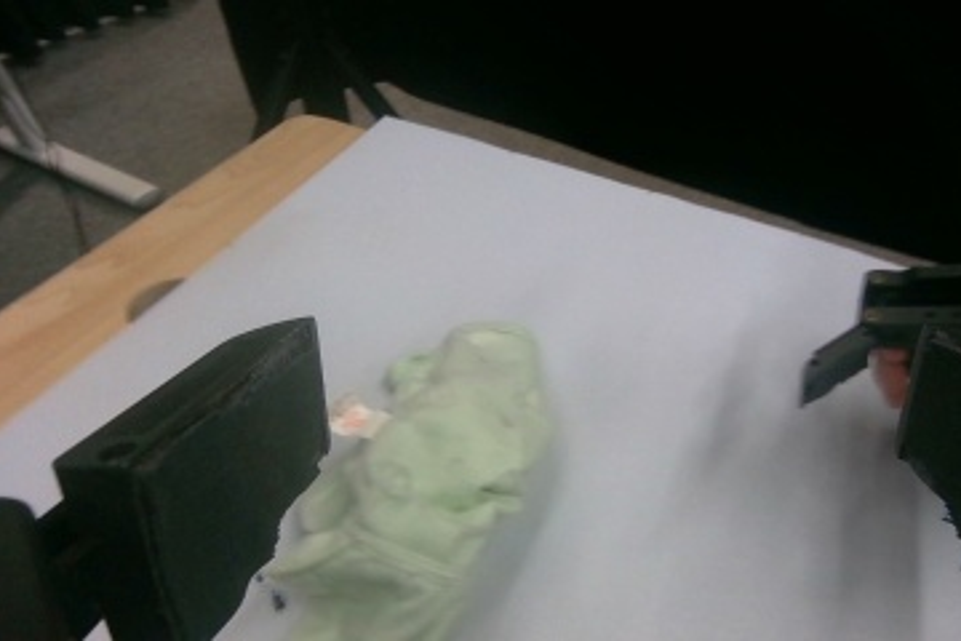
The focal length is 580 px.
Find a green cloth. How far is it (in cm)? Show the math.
Pixel: (401, 506)
Opposite edges: (351, 451), (489, 527)
Apparent size = √((489 − 351)² + (527 − 451)²) = 158 px
Actual size ≈ 6.7 cm
Depth = focal length × actual size / apparent size = 580 × 6.7 / 158 = 24.6 cm
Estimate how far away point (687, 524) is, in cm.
29.5
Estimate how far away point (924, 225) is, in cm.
108.1
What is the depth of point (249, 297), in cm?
37.3
